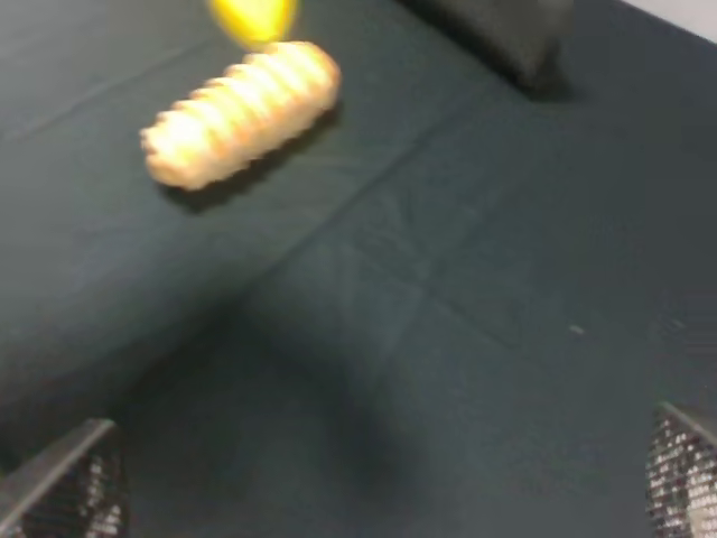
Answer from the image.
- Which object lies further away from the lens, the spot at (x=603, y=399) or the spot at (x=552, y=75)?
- The spot at (x=552, y=75).
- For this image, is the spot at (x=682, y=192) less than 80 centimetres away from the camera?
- Yes.
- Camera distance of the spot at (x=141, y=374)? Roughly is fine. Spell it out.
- Thirty-nine centimetres.
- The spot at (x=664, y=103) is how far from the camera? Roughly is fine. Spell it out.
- Fifty-two centimetres.
